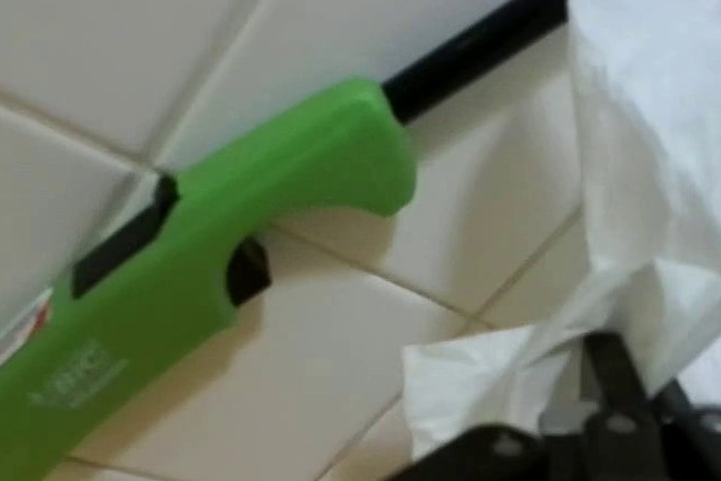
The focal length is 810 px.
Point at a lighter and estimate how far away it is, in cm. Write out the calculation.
Pixel: (308, 146)
Opposite edges: (104, 239), (191, 352)
Apparent size = sqrt((191 - 104)**2 + (352 - 239)**2) = 143 px
Physical size ~ 3.6 cm
Depth = focal length * physical size / apparent size = 810 * 3.6 / 143 = 20.4 cm
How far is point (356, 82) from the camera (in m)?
0.193
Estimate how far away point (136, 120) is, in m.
0.193
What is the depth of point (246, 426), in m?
0.272
